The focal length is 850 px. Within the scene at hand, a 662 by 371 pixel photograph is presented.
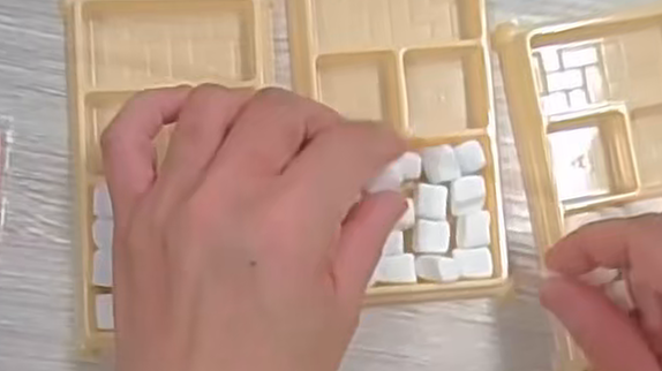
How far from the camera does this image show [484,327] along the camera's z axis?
32.7 centimetres

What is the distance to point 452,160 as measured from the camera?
0.323 m

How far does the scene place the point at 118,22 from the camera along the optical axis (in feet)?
1.068

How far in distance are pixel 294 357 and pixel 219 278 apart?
1.29 inches

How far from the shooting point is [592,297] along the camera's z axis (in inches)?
11.40

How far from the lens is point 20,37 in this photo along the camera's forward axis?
1.061 feet

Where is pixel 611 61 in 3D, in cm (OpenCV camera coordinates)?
(11.1, -4.8, 35.3)

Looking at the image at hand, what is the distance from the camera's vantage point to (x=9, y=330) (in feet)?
0.998

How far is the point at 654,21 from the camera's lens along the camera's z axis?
0.353 metres

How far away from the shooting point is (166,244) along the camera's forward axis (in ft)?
0.815

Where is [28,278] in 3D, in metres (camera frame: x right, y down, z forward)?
(-0.113, 0.035, 0.308)

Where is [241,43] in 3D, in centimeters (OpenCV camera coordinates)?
(-3.5, -5.4, 33.2)

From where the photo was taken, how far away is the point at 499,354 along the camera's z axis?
0.326 m
